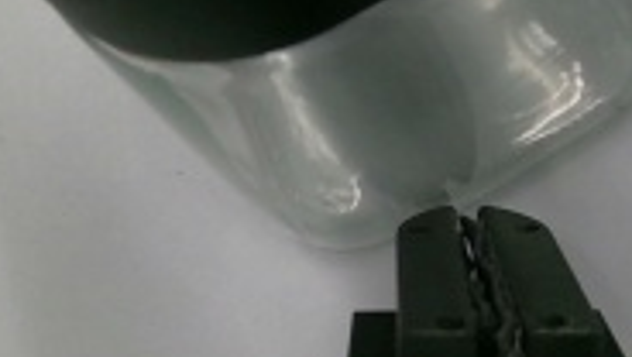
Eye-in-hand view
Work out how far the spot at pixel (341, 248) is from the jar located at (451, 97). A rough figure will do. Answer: about 29 millimetres
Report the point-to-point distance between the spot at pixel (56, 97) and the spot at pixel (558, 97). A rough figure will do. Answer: about 87 millimetres
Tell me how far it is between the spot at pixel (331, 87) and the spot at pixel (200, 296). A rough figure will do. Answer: about 39 millimetres
